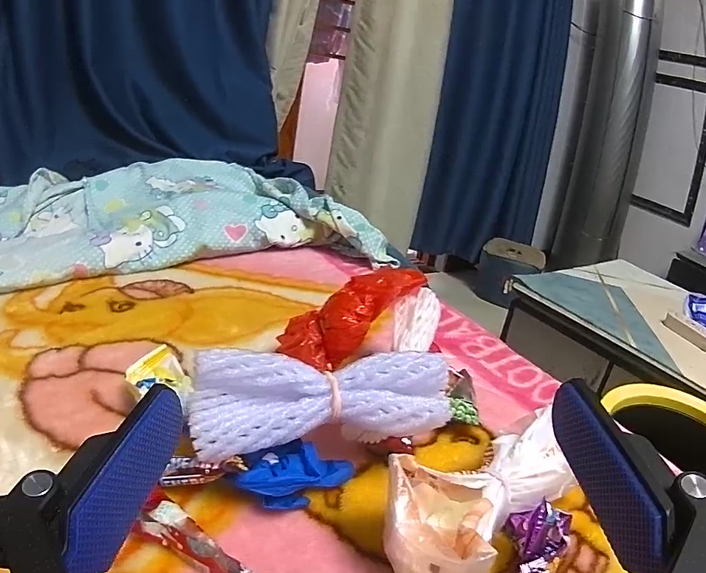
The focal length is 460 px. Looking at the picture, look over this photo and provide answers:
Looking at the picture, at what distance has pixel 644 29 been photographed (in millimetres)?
1737

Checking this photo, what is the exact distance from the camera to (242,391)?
0.239m

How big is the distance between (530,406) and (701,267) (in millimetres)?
1883

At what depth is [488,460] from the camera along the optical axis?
0.834 ft

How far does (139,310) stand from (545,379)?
0.405 metres

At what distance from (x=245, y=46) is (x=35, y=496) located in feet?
4.956

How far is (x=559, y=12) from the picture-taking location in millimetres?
1813

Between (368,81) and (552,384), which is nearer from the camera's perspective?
(552,384)

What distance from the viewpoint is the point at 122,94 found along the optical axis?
1.163 metres

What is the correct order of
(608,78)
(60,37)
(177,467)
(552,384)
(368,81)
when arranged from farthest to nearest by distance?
(608,78) > (368,81) > (60,37) > (552,384) > (177,467)

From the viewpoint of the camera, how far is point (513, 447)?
0.827ft

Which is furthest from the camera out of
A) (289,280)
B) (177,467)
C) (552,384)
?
(289,280)

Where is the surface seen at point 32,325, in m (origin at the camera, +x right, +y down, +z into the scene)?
(-0.305, 0.040, 0.355)

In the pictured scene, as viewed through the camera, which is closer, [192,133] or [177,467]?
[177,467]

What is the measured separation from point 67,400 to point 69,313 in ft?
0.451

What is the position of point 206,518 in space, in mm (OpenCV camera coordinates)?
(-83, 132, 224)

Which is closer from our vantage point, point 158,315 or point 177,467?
point 177,467

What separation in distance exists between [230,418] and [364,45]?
5.318ft

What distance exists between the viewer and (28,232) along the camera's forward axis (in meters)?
0.488

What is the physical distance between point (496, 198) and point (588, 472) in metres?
2.127

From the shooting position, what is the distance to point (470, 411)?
0.327 m

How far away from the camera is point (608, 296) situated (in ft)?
3.498

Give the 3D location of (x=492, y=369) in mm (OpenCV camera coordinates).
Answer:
(134, 81, 423)
